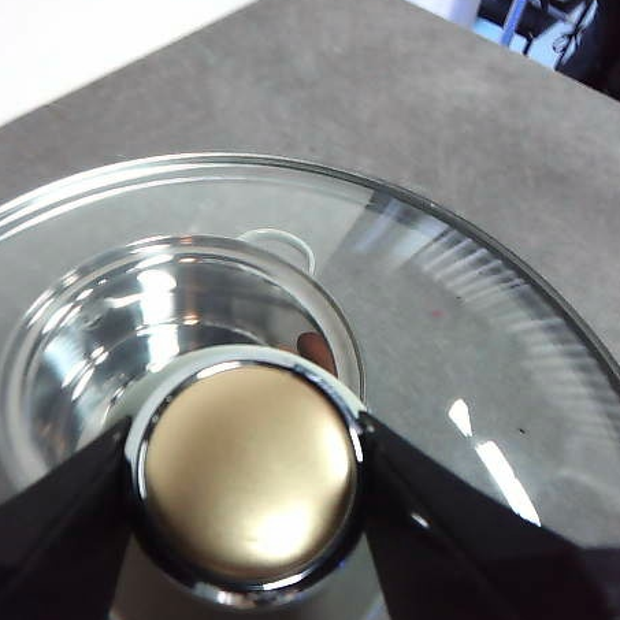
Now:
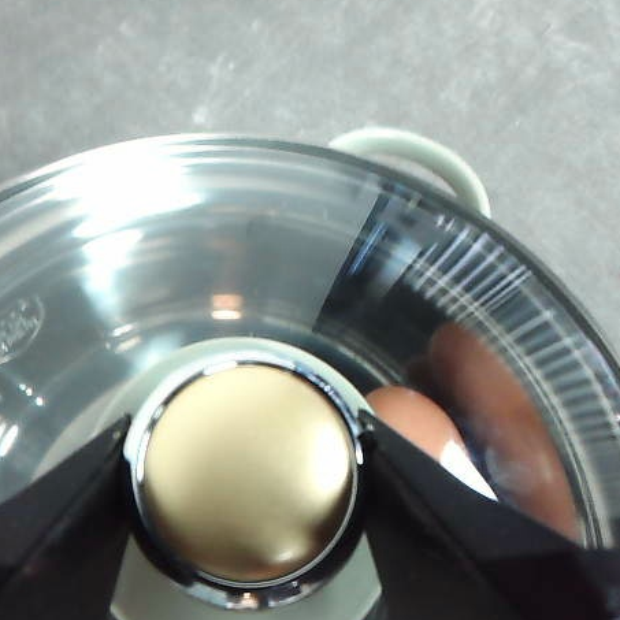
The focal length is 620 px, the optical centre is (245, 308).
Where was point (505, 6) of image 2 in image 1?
[375, 168]
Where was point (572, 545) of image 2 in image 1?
on the gripper
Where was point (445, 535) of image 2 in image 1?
on the gripper
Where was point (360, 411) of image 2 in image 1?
on the gripper
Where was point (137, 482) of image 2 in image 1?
moved
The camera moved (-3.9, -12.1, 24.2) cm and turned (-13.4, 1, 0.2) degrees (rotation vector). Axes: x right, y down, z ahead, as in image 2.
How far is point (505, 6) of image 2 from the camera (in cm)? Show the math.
In image 1: (375, 168)
Lens distortion: small
With the camera's turn undone = (375, 168) rotated by (13.4, -1, -0.2) degrees = (374, 4)
Shift in x = 374 − 505 = -131 px
Pixels from centre = 374 − 245 = 129 px
Depth = (focal length × move right − pixels from centre × move ahead) ÷ shift = (620 × (-3.9) − 129 × 24.2) ÷ (-131) = (-2418 − 3121.8) ÷ (-131) = -5539.8 ÷ (-131) = 42.3 cm
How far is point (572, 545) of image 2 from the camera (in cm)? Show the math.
In image 1: it moves with the camera, so can't triangulate
Depth ≈ 7.7 cm
